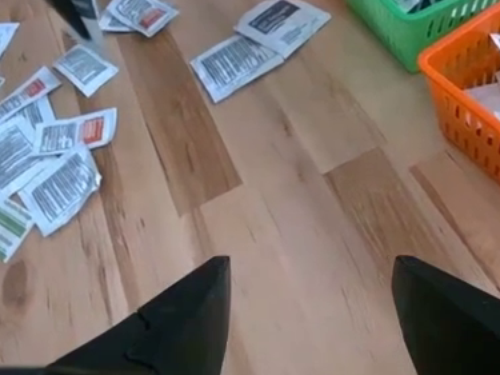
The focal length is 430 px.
Would you mind estimating how wide the white printed packet at pixel (x=238, y=59) is, in centimetres? Digits only.

5.0

Who's farther from the camera here, the green basket at pixel (x=407, y=31) or the white printed packet at pixel (x=238, y=59)?

white printed packet

